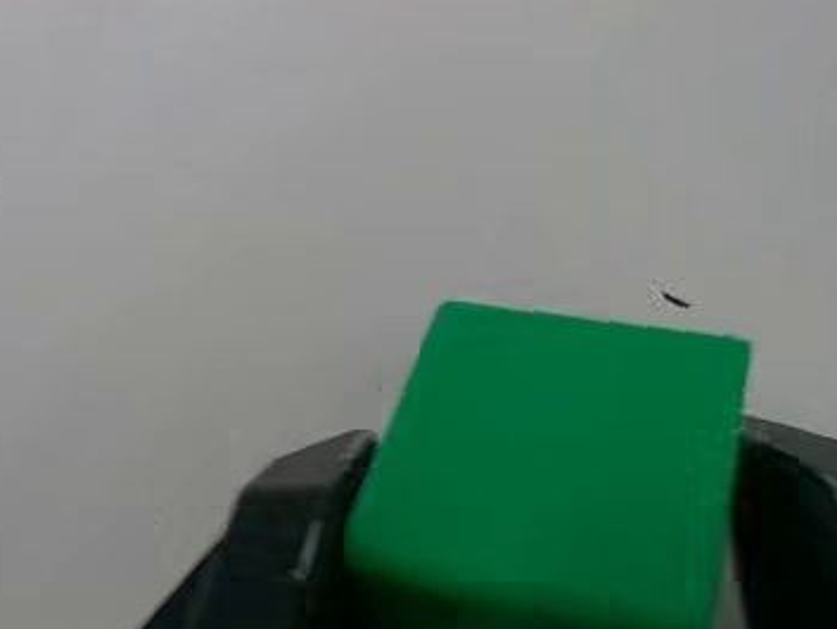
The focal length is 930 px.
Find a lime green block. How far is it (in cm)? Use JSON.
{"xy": [539, 521], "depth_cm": 7.3}
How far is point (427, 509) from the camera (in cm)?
7.6
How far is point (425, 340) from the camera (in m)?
0.087
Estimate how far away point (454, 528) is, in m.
0.074
